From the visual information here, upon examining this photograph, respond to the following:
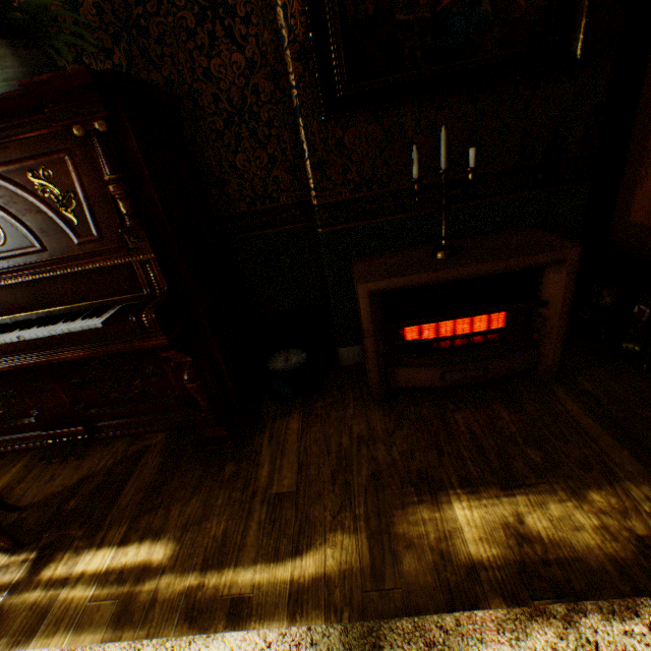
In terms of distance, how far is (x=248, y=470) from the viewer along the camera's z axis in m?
1.94

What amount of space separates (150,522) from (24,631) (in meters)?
0.56

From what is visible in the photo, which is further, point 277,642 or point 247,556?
point 247,556

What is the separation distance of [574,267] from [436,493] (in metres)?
1.41

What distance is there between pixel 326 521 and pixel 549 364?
1.67m

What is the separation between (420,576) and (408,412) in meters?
0.93

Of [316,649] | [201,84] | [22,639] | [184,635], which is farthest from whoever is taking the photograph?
[201,84]

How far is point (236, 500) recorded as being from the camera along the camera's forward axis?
1.78 m

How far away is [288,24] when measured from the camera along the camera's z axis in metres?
1.70

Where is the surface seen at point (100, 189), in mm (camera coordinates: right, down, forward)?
(-1111, -669, 1604)

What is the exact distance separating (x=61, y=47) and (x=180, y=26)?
0.67m

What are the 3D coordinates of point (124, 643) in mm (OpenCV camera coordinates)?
(-786, 1244, 1273)

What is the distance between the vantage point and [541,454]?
5.58ft

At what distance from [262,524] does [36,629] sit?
1012 millimetres

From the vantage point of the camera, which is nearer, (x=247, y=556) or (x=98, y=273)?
(x=247, y=556)

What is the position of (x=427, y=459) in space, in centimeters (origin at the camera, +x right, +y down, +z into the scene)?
(56, 74, 179)

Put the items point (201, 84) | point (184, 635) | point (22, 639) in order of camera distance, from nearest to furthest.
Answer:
point (184, 635) < point (22, 639) < point (201, 84)

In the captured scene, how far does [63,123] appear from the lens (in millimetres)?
1416

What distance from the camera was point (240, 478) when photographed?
6.23 feet

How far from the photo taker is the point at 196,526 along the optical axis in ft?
5.54

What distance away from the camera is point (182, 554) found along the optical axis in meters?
1.57

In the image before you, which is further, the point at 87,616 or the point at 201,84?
the point at 201,84

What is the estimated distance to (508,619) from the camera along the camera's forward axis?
1.13 meters
